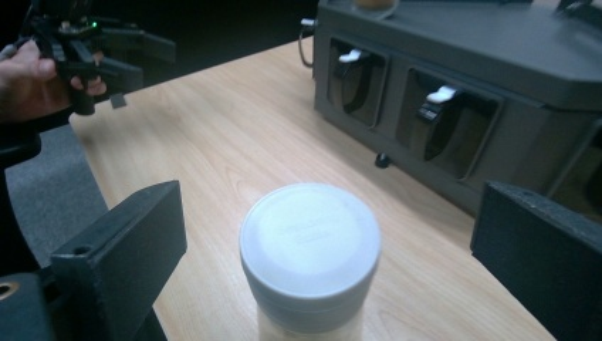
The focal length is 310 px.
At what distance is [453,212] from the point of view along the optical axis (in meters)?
0.308

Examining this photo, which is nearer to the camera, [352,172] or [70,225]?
[352,172]

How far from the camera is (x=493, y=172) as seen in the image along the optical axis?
10.57 inches

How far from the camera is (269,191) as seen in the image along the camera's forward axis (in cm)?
34.2

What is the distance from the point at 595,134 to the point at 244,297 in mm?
296

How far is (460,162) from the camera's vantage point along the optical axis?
11.31 inches

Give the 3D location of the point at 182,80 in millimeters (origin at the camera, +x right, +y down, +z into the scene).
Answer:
(-224, -171, 585)

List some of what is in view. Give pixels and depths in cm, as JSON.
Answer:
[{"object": "rack", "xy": [499, 78], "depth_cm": 24.4}]

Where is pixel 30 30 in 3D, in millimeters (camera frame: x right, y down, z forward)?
(-317, -164, 360)

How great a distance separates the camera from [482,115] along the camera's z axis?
0.847 feet

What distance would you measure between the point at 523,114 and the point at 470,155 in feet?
0.181

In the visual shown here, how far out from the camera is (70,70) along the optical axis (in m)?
0.324

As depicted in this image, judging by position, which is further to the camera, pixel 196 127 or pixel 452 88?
pixel 196 127

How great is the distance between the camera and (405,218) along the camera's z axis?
30.4cm

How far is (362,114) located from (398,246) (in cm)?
16.6

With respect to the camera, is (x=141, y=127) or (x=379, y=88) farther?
(x=141, y=127)

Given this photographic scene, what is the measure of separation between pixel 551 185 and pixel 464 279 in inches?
4.38

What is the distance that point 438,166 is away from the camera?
31.0cm
